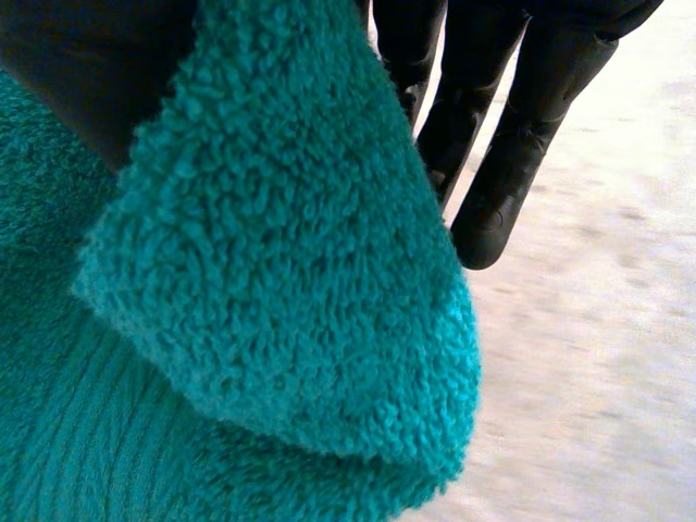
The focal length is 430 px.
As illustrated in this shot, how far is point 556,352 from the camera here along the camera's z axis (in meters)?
0.436

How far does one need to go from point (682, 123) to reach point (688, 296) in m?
0.213

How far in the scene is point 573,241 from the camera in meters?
0.469

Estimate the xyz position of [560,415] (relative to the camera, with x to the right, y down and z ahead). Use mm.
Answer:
(213, 156, 419)

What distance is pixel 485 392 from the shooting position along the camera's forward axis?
16.89 inches

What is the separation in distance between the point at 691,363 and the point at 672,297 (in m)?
0.068

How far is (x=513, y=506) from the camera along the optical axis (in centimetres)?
39.8

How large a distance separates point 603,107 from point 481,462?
435mm

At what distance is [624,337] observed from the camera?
1.441ft

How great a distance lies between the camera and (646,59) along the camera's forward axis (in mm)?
533

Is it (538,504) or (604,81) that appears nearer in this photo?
(538,504)

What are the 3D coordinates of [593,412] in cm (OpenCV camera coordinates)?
(24.6, 15.3, 41.9)

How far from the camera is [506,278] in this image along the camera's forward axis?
18.08 inches

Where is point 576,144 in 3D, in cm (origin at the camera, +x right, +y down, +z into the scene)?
(27.5, -13.4, 50.3)

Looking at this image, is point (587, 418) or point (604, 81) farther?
point (604, 81)

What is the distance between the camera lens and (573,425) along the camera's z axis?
41.6 centimetres

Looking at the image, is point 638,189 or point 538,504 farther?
point 638,189

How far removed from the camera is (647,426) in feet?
1.360

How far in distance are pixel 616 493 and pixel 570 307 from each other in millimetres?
178

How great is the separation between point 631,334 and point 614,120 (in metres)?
0.257

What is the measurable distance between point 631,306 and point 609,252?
60 mm
